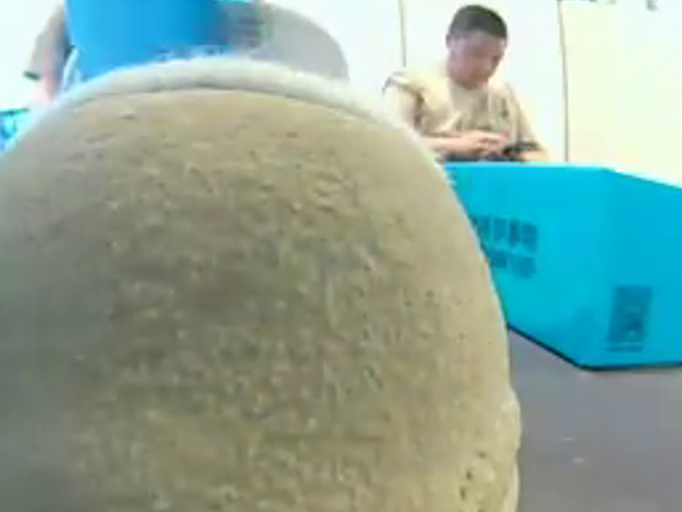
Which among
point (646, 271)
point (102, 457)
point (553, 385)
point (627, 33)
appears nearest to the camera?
point (102, 457)

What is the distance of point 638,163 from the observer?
7.354ft

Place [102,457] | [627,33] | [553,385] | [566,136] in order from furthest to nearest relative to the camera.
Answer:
[566,136] > [627,33] > [553,385] > [102,457]

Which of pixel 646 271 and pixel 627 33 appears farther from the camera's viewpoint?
pixel 627 33

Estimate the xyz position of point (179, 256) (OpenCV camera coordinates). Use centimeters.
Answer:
(-1.5, 0.0, 5.1)

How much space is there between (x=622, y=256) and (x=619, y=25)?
2393mm

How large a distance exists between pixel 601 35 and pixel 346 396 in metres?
2.765

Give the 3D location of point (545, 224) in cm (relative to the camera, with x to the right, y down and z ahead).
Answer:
(16.2, -3.2, 42.5)

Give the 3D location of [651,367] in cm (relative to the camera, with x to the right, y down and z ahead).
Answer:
(24.6, 6.9, 38.5)

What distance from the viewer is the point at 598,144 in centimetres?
239.3

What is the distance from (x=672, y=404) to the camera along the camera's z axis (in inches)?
12.22

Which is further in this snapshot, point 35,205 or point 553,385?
point 553,385

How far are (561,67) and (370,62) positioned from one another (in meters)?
1.003

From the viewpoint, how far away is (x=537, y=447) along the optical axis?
9.80 inches

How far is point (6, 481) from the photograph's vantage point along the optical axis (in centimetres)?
4.3

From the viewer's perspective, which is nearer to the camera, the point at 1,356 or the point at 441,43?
the point at 1,356

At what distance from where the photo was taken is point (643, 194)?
36.4cm

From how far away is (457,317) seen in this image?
2.37 inches

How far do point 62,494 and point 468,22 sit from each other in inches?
66.53

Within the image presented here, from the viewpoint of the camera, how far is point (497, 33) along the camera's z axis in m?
1.503

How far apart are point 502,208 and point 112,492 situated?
1.571ft

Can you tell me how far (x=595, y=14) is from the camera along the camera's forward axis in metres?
2.266

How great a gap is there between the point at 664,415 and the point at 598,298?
3.95 inches
